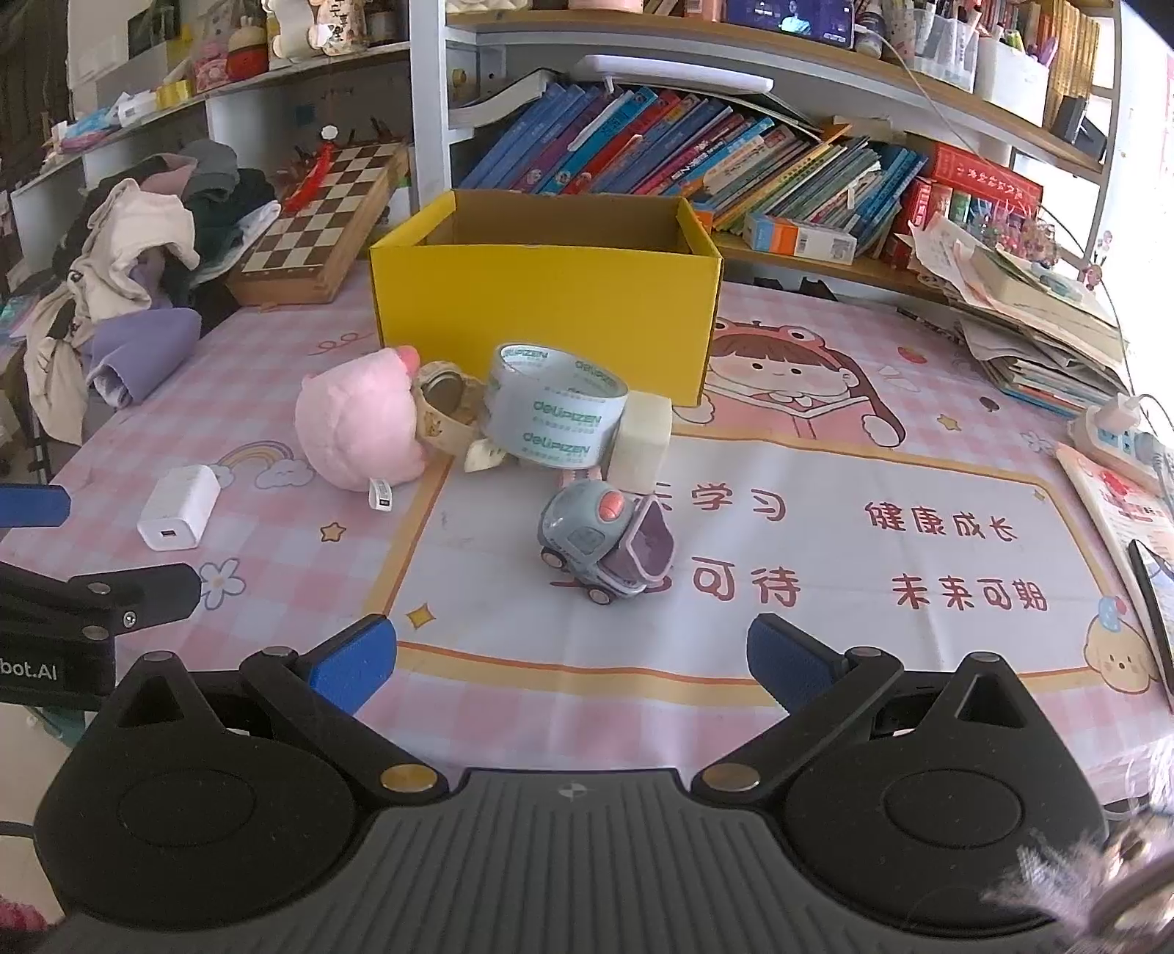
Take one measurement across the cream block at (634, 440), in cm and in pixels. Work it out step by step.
Physical size ≈ 3.1 cm
Opposite edges: (615, 434), (666, 451)
Apparent size = √((666 − 615)² + (451 − 434)²) = 54 px
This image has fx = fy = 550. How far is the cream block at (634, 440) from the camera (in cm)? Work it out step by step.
Distance from the camera = focal length × physical size / apparent size = 550 × 3.1 / 54 = 31.6 cm
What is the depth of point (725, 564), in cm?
29.0
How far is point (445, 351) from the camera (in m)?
0.389
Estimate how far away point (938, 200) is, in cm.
58.4
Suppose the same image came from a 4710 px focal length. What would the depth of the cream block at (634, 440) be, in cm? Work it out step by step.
Distance from the camera = focal length × physical size / apparent size = 4710 × 3.1 / 54 = 270.4 cm
